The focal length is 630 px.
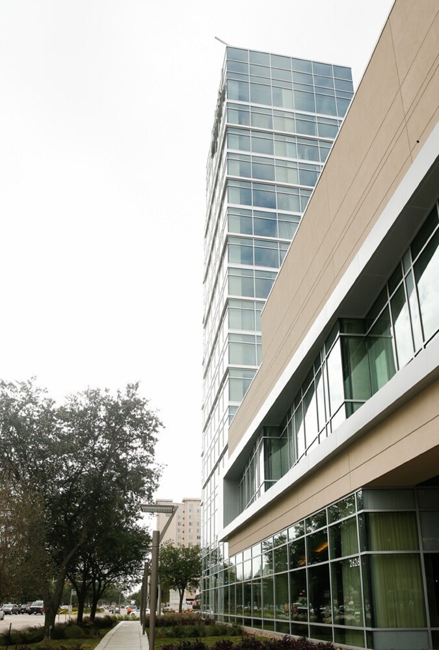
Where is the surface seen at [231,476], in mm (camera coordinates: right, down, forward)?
(706, 8671, 36000)

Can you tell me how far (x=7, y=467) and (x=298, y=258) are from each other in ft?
65.7

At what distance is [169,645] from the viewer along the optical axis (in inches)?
598

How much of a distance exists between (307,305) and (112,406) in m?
19.0

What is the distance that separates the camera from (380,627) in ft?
42.1

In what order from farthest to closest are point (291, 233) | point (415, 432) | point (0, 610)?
point (0, 610), point (291, 233), point (415, 432)

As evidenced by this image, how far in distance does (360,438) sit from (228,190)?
34232 mm

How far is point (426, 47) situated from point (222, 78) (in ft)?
148

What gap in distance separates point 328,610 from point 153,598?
242 inches

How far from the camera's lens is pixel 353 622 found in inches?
552

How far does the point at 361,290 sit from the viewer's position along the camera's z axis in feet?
49.1

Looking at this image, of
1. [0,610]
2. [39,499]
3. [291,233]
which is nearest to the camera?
[39,499]

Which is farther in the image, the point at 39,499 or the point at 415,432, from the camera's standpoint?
the point at 39,499

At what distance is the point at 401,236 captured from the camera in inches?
507

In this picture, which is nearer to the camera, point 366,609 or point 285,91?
point 366,609

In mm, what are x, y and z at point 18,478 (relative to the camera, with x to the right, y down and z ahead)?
(-10548, 8039, 33094)

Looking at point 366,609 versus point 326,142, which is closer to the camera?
point 366,609

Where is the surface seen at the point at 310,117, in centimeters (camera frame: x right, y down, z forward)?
(732, -1670, 5069)

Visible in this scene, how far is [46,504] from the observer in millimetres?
33656

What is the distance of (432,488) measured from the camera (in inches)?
544

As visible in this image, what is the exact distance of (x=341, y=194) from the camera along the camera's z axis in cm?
1614

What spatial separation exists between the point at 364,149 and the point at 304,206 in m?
32.3

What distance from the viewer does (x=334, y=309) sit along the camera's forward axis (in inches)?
627
